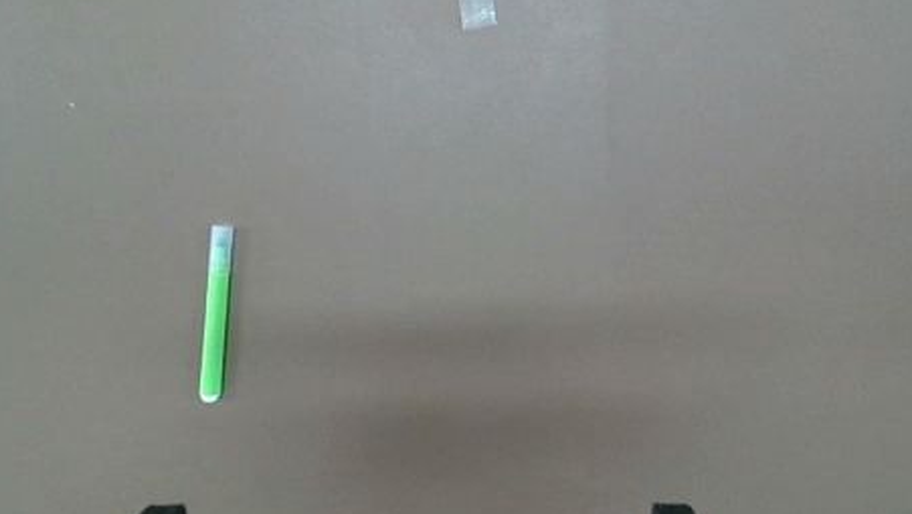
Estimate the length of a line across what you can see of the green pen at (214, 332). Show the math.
Physical size ≈ 13.3 cm
Edge pixels: (210, 402), (222, 226)
Apparent size = √((222 - 210)² + (402 - 226)²) = 176 px
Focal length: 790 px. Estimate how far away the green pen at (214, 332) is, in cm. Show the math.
Distance = focal length · physical size / apparent size = 790 · 13.3 / 176 = 59.7 cm
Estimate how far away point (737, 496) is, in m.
0.59
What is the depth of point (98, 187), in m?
0.57
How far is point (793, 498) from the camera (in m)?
0.59
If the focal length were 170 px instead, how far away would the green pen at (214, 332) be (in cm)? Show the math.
Distance = focal length · physical size / apparent size = 170 · 13.3 / 176 = 12.8 cm
